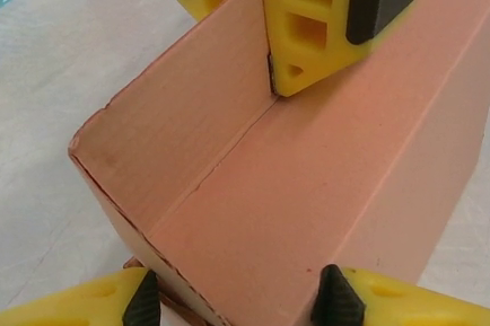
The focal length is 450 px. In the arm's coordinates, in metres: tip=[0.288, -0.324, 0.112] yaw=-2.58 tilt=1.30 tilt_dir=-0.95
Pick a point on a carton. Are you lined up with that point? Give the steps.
Carton: pixel (280, 181)
Going straight down, the gripper lands at: (243, 293)
Gap right in the picture ≈ 0.011 m
Gap up in the picture ≈ 0.023 m
Picture right, in the arm's axes = (cos(yaw), sin(yaw)) = (cos(-2.58), sin(-2.58)) = (-0.846, -0.533)
Picture up, in the arm's axes = (-sin(yaw), cos(yaw)) = (0.533, -0.846)
Move = gap right × picture right + gap up × picture up = 0.011 × (-0.846, -0.533) + 0.023 × (0.533, -0.846) = (0.003, -0.025) m
New position = tip + move = (0.288, -0.324) + (0.003, -0.025) = (0.291, -0.349) m
Distance to move = √(0.003² + (-0.025)²) = 0.025 m
Lined up (within 0.02 m)? 0.025 ≥ 0.02, so no
